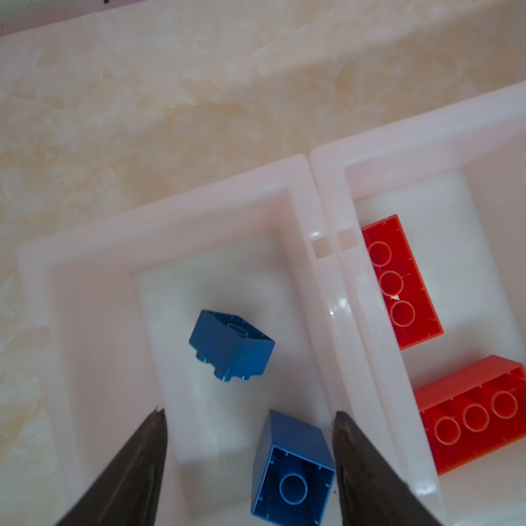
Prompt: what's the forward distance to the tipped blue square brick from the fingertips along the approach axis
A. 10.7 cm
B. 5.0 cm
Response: B

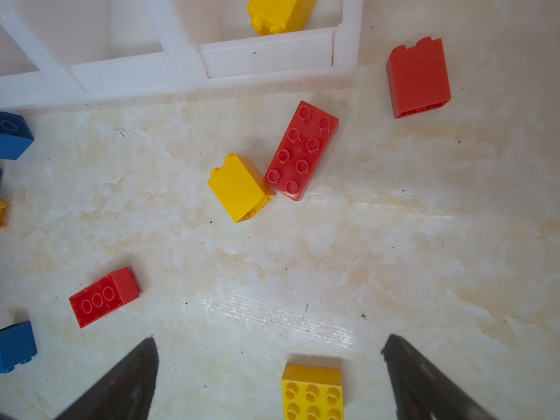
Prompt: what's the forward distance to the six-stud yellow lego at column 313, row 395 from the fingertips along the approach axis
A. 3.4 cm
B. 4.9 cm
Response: B

